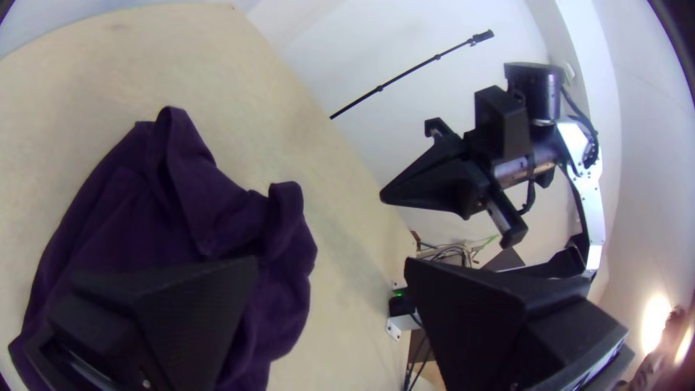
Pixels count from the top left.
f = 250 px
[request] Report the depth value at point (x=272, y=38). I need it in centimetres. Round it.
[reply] It's 112 cm away.
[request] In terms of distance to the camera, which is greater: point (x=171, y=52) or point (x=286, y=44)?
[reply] It would be point (x=286, y=44).
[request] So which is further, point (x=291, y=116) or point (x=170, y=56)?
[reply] Point (x=291, y=116) is more distant.
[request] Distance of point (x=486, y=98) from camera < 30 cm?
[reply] Yep.
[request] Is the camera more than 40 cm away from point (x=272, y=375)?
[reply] Nope.
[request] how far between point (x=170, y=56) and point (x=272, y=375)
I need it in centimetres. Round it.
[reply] It comes to 38 cm.
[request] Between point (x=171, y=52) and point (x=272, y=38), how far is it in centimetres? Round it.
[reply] It's about 113 cm.
